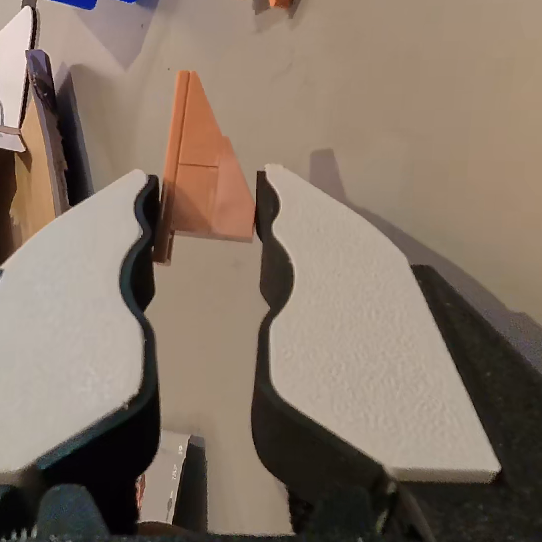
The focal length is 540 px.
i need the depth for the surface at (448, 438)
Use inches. 2.8 in.
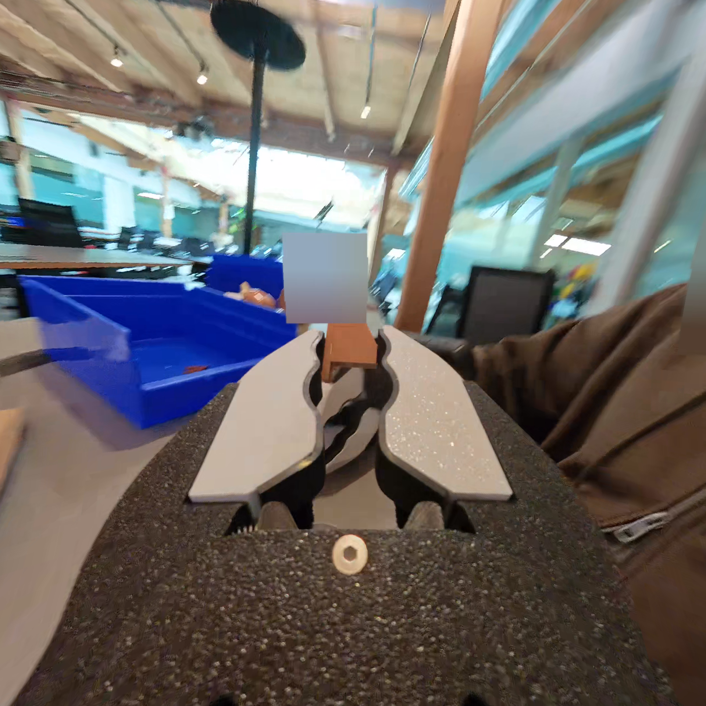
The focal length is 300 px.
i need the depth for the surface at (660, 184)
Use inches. 66.9 in.
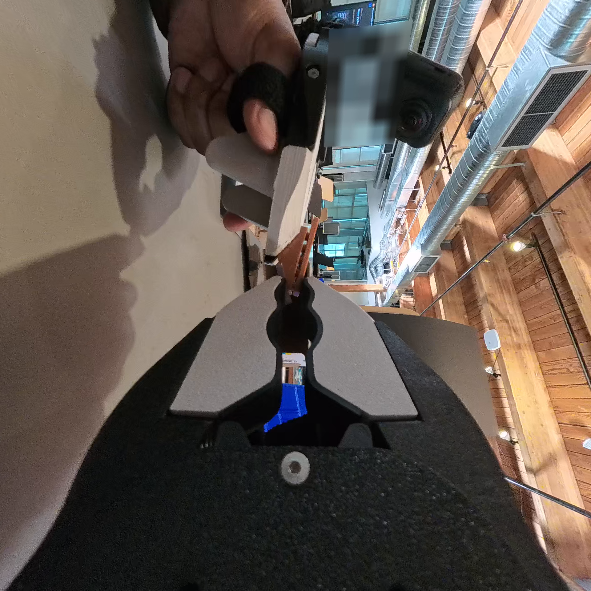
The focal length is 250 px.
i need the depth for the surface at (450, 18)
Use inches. 147.0 in.
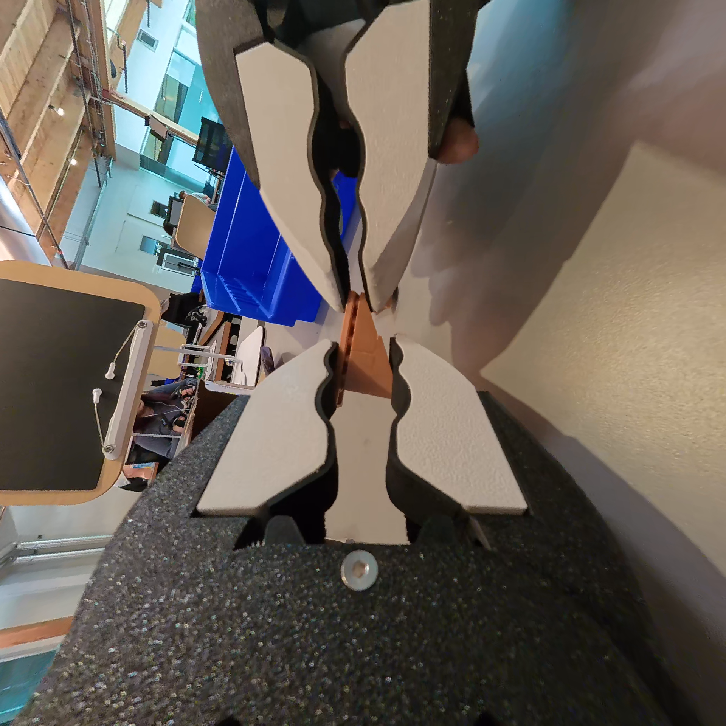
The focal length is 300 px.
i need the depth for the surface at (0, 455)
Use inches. 15.9 in.
